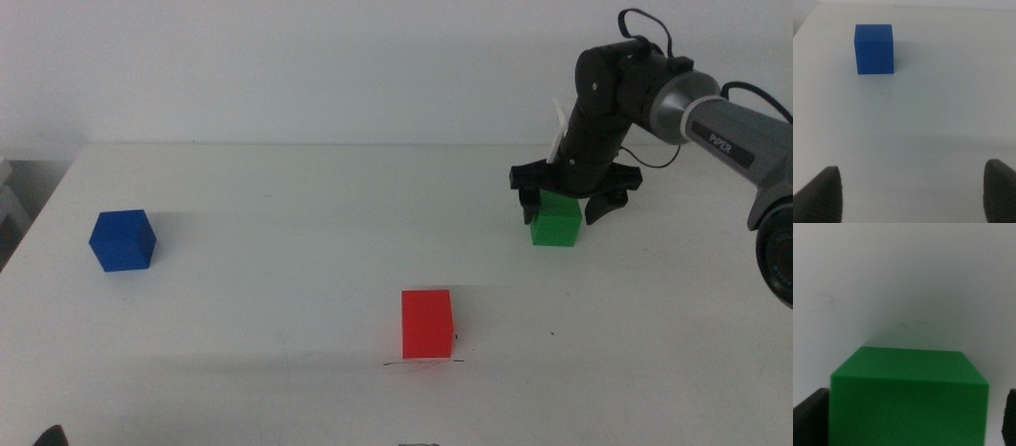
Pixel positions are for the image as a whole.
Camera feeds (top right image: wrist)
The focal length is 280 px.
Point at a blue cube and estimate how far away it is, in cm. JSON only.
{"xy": [874, 48], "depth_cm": 36.8}
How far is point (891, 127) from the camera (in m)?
0.31
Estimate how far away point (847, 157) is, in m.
0.28
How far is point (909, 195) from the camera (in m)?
0.25
